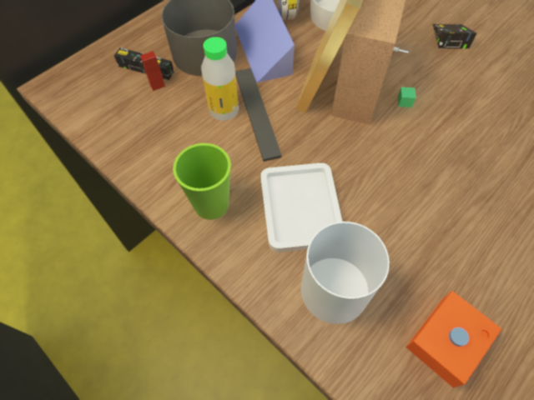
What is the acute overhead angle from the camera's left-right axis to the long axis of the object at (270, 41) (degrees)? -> Approx. 73 degrees.
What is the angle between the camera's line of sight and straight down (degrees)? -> Approx. 30 degrees.
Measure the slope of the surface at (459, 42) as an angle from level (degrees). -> Approx. 90 degrees.
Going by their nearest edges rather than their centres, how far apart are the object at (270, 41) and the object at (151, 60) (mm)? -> Approx. 147 millimetres.
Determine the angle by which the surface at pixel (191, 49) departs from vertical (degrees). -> Approx. 1 degree.
